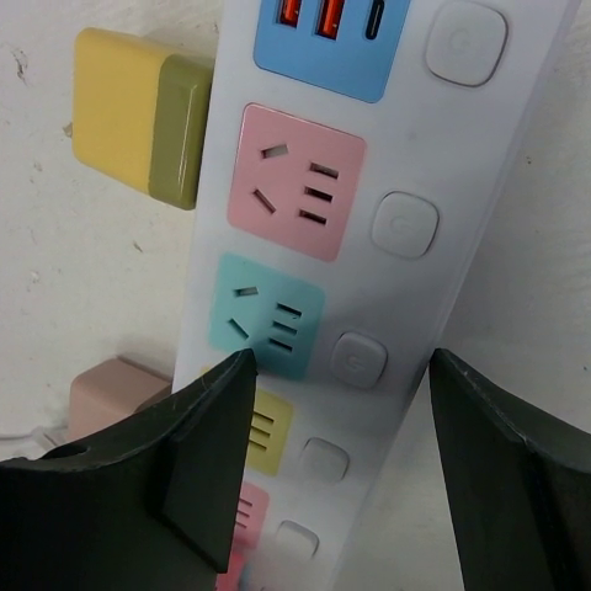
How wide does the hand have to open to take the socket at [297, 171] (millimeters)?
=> 34 millimeters
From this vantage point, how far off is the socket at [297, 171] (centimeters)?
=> 12.6 centimeters
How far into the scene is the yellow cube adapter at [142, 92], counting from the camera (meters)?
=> 0.130 meters
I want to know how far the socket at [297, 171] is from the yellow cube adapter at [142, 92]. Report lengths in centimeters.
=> 4.8 centimeters
